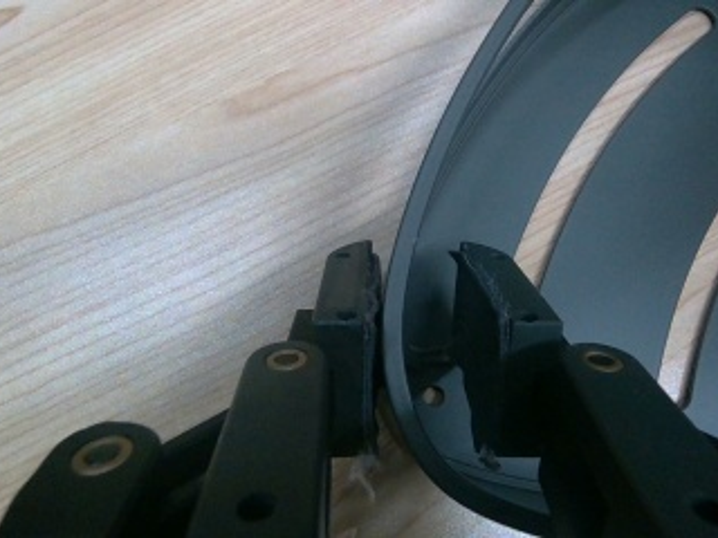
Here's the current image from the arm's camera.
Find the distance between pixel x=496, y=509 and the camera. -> Roughly 7.7 cm.
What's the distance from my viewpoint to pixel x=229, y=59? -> Estimated at 12.7 cm.
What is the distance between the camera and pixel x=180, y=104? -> I'd say 12.4 cm.
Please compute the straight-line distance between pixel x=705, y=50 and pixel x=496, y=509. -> roughly 13.4 cm
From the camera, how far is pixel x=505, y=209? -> Around 10.9 cm.
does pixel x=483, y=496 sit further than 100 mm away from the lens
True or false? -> false
